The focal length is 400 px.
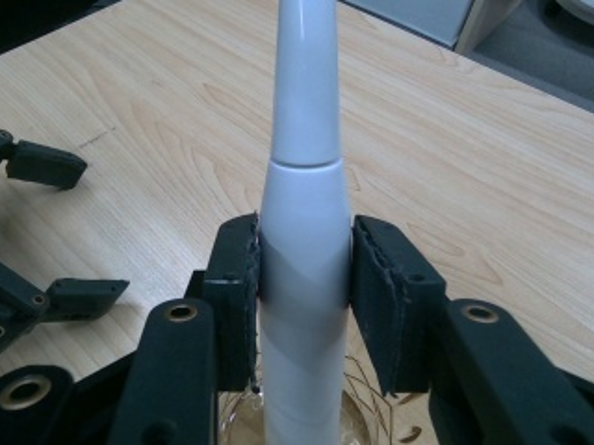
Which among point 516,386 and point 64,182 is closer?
point 516,386

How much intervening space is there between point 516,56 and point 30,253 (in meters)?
1.563

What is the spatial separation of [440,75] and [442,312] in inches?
12.53

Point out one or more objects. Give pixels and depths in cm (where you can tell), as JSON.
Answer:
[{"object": "white toothbrush", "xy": [305, 139], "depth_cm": 7.6}, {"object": "clear glass", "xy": [364, 412]}]

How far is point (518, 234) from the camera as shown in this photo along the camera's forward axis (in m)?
0.258

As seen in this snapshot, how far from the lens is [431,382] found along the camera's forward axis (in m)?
0.077

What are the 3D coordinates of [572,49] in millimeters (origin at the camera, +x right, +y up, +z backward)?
(929, 588, -1419)

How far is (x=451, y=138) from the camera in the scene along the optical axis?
0.990ft

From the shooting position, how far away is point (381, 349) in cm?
8.3

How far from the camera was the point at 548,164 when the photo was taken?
293 millimetres

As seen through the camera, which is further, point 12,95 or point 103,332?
point 12,95

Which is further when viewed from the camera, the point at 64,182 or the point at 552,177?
the point at 552,177

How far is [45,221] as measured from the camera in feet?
0.794

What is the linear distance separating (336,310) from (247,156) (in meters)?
0.203

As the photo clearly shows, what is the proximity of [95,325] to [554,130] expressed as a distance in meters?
0.340

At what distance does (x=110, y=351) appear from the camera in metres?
0.200

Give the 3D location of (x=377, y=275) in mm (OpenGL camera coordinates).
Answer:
(16, -11, -83)

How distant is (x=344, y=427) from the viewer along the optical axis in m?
0.186
